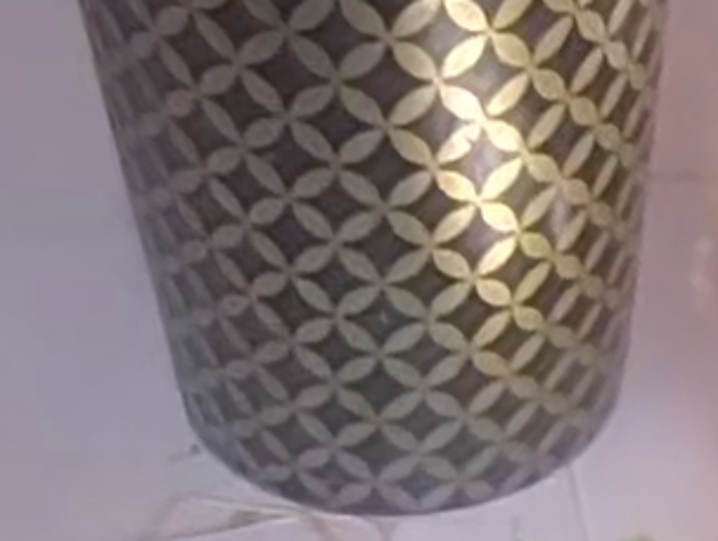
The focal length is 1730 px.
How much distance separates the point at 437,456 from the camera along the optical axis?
0.62 metres

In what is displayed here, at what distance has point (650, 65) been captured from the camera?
22.83 inches

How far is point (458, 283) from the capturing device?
0.57 metres

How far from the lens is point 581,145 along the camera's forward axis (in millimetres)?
559

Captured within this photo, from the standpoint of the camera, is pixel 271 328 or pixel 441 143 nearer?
pixel 441 143

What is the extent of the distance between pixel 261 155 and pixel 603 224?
126 millimetres

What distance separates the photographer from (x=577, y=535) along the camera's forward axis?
2.053 feet

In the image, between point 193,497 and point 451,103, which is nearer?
point 451,103

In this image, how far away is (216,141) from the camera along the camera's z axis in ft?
1.79

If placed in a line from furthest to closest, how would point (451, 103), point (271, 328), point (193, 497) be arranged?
point (193, 497), point (271, 328), point (451, 103)

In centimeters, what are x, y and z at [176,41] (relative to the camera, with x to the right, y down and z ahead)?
(-5.4, -6.9, 52.9)

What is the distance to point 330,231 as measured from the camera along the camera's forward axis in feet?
1.82

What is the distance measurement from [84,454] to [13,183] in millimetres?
1071

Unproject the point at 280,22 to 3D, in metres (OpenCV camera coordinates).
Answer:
(-0.022, -0.072, 0.505)

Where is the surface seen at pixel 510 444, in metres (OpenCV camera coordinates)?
(0.055, 0.063, 0.627)

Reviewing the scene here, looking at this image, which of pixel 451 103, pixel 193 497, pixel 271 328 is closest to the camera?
pixel 451 103

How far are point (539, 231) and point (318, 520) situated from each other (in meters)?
0.14

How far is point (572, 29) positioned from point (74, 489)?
0.27 m

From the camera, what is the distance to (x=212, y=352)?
0.62 m

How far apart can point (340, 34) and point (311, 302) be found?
0.351 feet

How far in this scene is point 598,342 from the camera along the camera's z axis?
2.057 feet

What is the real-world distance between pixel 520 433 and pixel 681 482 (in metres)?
0.07

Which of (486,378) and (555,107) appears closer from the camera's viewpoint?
(555,107)
